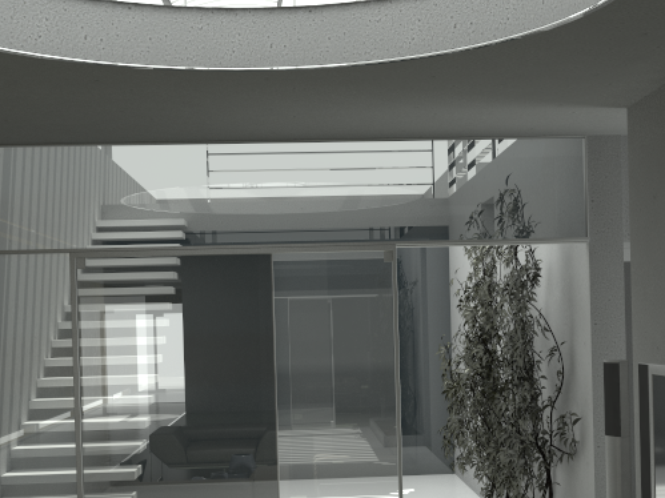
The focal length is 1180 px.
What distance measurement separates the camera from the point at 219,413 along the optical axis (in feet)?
21.4

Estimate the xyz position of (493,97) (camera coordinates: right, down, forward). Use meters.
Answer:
(0.75, -0.70, 5.55)

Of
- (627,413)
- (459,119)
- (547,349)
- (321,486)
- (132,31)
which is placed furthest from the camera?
(547,349)

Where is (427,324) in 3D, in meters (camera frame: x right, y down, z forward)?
(1.03, 0.82, 12.75)

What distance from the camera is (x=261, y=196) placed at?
21.8 feet

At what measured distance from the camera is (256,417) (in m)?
6.52

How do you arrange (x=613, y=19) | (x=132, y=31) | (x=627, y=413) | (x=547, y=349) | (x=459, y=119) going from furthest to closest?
(x=547, y=349)
(x=459, y=119)
(x=627, y=413)
(x=132, y=31)
(x=613, y=19)

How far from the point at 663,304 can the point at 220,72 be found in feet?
7.30

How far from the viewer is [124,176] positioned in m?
6.63

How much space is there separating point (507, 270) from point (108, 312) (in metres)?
3.80

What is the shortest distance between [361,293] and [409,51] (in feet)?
7.18

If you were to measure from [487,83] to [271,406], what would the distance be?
7.58 feet

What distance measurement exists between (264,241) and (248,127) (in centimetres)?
72

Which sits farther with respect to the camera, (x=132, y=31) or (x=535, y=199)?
(x=535, y=199)

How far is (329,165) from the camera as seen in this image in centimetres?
667

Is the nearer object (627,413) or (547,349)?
(627,413)

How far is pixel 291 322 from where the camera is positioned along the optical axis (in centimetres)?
656

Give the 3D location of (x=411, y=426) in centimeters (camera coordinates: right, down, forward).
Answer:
(85, 193, 1267)

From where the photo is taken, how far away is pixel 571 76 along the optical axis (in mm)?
5096

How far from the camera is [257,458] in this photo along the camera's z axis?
21.4 feet

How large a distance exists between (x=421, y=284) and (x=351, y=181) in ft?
20.4

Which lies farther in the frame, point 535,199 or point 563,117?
point 535,199

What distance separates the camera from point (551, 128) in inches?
254
